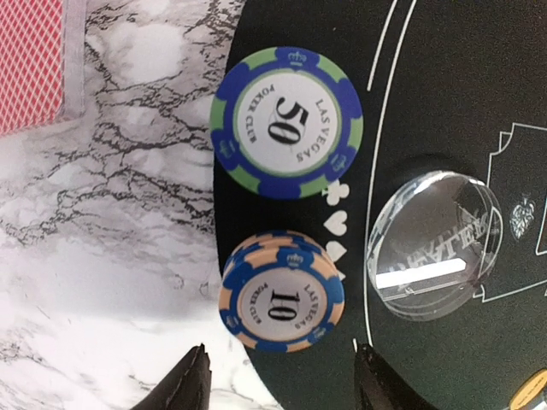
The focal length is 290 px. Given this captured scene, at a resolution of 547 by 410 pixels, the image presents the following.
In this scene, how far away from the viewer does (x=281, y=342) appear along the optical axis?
0.090 meters

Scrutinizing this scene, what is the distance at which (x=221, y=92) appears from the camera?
0.219ft

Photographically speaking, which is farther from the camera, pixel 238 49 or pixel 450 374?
pixel 450 374

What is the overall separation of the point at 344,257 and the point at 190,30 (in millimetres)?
95

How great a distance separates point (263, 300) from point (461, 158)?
89 millimetres

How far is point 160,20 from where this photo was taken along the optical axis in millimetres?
76

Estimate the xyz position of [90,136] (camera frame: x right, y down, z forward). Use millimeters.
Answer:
(-67, -26, 85)

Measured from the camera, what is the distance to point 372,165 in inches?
3.64

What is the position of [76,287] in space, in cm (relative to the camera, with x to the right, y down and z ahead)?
(-8.8, 3.3, 10.1)

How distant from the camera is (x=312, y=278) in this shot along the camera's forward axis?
0.084 metres

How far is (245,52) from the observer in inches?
3.13

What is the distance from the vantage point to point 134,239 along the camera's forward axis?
0.097m

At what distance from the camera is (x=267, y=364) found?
0.115 meters

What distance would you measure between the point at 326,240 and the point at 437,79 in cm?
7.1

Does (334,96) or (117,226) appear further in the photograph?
(117,226)

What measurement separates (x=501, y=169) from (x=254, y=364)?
0.447ft
